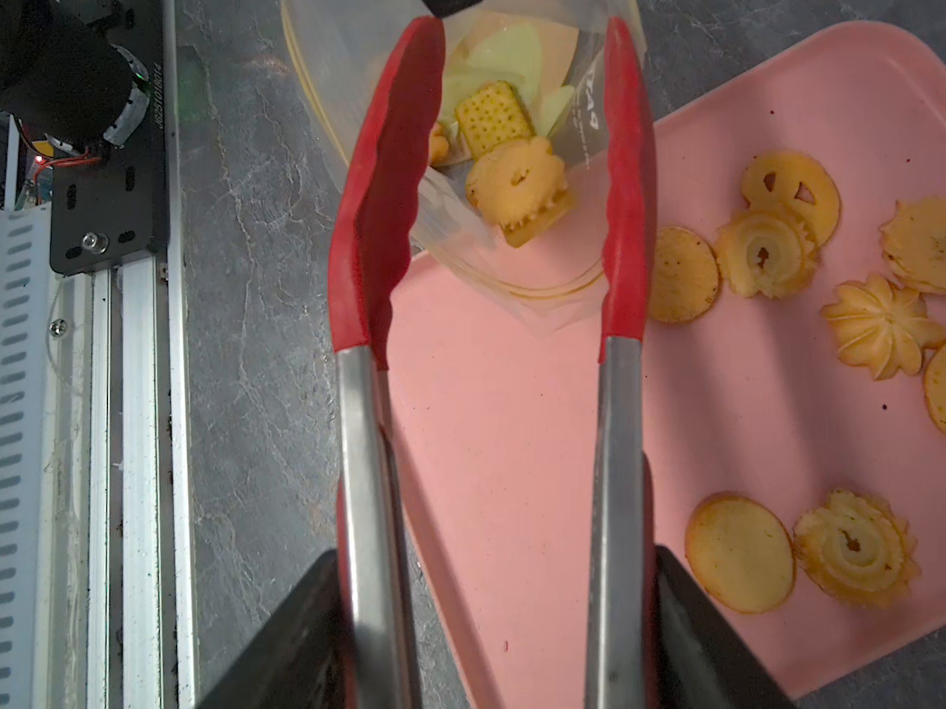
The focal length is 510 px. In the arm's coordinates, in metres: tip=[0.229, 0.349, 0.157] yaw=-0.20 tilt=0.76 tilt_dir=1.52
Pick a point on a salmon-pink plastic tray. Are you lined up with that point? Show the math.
Salmon-pink plastic tray: at (776, 424)
Spot straight below the gripper: (544, 514)
Gap right in the image ~ 0.101 m
Gap up in the image ~ 0.037 m
Image right, in the arm's axes = (cos(yaw), sin(yaw)) = (cos(-0.20), sin(-0.20)) = (0.980, -0.199)
Image up, in the arm's axes = (-sin(yaw), cos(yaw)) = (0.199, 0.980)
Move = gap right * image right + gap up * image up = 0.101 * (0.980, -0.199) + 0.037 * (0.199, 0.980) = (0.106, 0.016) m
Target = tip + move = (0.229, 0.349) + (0.106, 0.016) = (0.335, 0.365) m
Distance to move = sqrt(0.106**2 + 0.016**2) = 0.107 m
Lined up (within 0.02 m)? 0.107 >= 0.02, so no
